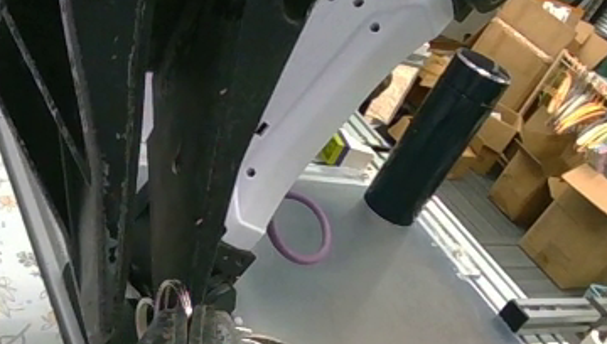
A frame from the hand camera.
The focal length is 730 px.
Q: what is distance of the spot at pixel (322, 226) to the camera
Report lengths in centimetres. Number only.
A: 81.0
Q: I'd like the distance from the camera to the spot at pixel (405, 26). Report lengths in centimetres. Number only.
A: 44.1
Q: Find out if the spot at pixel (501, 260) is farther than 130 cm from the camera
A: Yep.
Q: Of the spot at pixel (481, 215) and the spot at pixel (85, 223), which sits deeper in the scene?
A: spot at pixel (481, 215)
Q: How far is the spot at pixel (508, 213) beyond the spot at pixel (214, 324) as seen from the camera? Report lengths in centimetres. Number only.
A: 321.0
